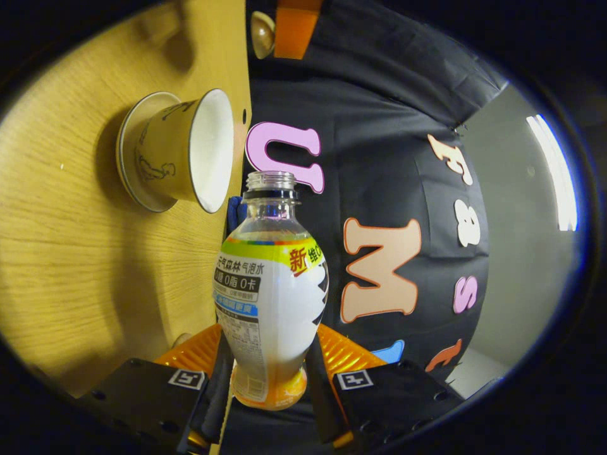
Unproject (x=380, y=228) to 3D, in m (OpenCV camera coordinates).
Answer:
(0.272, 0.003, 0.677)

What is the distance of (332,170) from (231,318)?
2.307ft

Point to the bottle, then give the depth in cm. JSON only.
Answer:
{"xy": [270, 284], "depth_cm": 7.6}

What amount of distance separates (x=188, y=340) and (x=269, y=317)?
62 millimetres

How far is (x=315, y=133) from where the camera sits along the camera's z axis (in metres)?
0.75

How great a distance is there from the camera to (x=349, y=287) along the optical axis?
609mm

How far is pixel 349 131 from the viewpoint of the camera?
0.78m

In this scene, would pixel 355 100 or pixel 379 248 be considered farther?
pixel 355 100

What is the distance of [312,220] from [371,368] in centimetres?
58.6

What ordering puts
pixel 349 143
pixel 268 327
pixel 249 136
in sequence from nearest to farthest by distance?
pixel 268 327 → pixel 249 136 → pixel 349 143

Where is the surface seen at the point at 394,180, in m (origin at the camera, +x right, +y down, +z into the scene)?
(0.377, -0.216, 0.751)

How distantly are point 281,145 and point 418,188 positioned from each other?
2.005ft

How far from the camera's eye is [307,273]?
84mm

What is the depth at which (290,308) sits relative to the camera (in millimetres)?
78

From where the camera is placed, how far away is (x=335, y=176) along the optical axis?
0.70 meters

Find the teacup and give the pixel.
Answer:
(177,158)

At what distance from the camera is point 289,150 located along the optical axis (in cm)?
69.7

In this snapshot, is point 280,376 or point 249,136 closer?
point 280,376

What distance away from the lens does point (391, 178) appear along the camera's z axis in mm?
750
